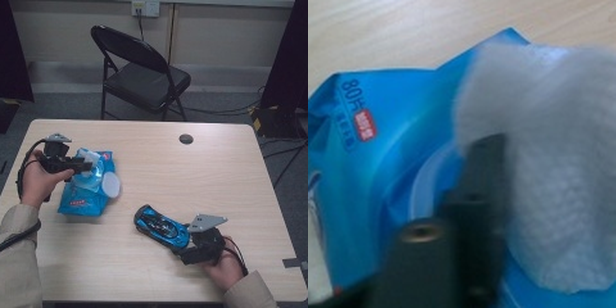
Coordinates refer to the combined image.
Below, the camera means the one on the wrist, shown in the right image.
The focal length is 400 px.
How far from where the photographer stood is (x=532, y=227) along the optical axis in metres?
0.090

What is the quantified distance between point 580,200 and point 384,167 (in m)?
0.064

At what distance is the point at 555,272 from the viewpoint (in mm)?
89

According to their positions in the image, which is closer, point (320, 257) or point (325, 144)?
point (325, 144)

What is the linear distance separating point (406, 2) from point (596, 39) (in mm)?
130

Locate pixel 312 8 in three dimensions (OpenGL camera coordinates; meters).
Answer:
(-0.091, 0.090, -0.262)

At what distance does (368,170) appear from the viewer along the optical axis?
0.127 metres

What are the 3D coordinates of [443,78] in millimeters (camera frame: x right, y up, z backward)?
(-6, 28, -148)

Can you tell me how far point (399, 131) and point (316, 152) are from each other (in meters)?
0.039

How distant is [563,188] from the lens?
0.284 feet

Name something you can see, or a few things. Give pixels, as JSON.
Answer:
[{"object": "white wet wipe", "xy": [565, 152]}]

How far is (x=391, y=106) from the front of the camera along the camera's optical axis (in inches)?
5.47

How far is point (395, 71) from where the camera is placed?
0.152m

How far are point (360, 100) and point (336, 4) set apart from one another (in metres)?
0.153

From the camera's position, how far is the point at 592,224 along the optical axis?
0.087 metres

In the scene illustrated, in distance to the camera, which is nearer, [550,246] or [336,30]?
[550,246]

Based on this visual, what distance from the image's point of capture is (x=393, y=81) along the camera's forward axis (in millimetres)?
147

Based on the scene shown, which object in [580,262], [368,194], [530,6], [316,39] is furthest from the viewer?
[530,6]
